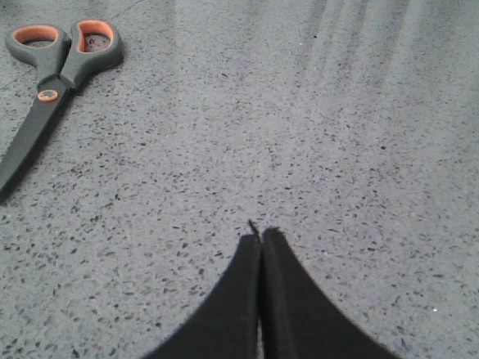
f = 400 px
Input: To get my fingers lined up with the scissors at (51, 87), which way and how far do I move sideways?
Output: left by 12.9 centimetres
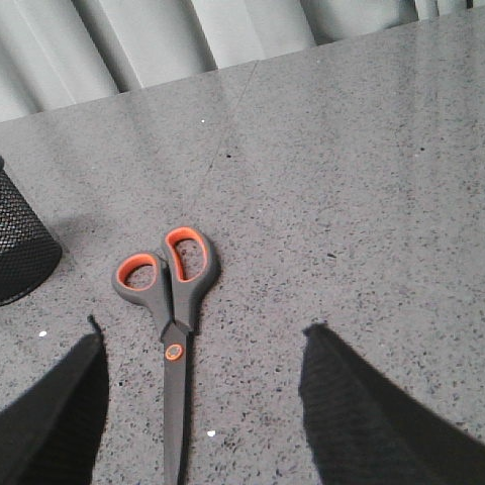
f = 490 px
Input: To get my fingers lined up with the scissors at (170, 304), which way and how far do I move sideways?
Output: left by 2.3 centimetres
